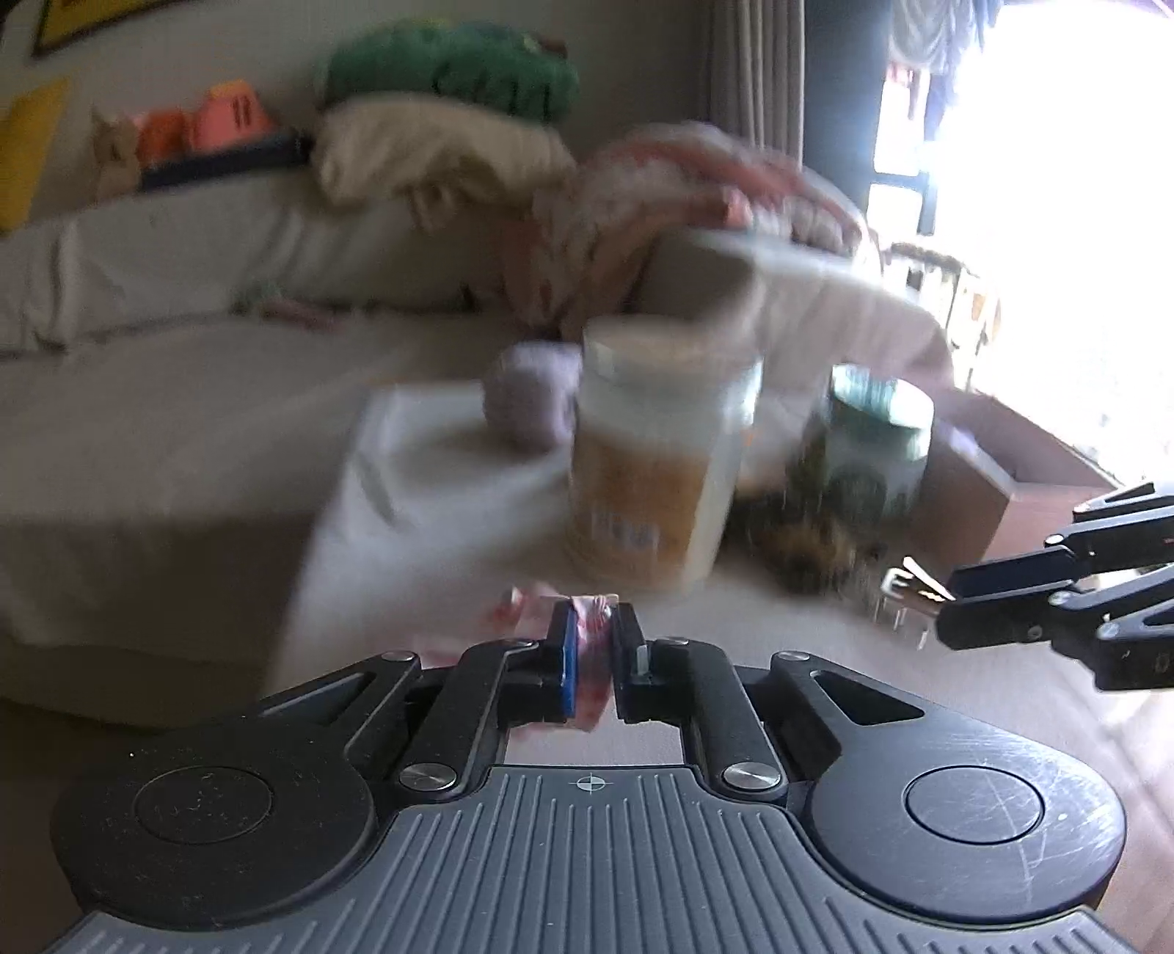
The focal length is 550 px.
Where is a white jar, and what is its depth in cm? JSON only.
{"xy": [666, 398], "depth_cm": 20.7}
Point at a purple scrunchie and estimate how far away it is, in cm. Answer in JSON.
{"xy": [532, 385], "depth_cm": 33.1}
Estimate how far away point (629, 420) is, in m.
0.216
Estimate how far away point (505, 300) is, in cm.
92.9
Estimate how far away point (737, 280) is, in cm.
43.6
